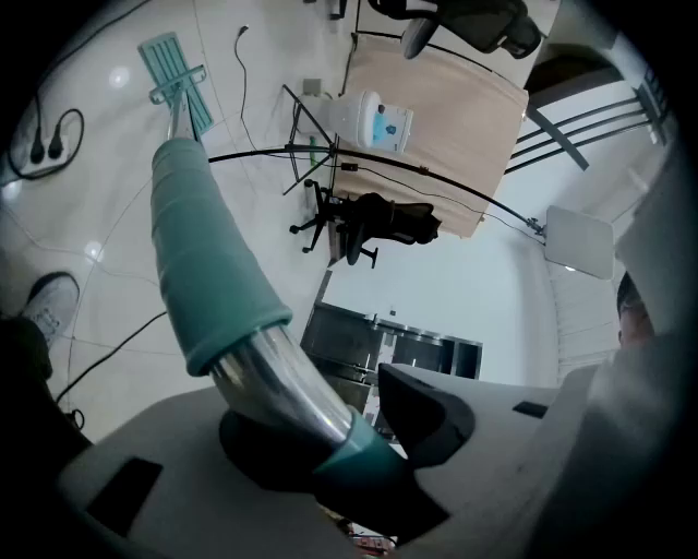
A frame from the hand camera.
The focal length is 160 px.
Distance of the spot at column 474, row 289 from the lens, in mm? About 2152 millimeters
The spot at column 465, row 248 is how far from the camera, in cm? About 228.9 centimeters
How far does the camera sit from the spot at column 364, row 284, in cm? About 216.4 centimeters
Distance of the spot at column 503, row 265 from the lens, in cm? About 222.5 centimeters
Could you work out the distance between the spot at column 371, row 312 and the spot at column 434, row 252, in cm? About 129.2 centimeters
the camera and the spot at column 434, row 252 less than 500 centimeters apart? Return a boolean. True
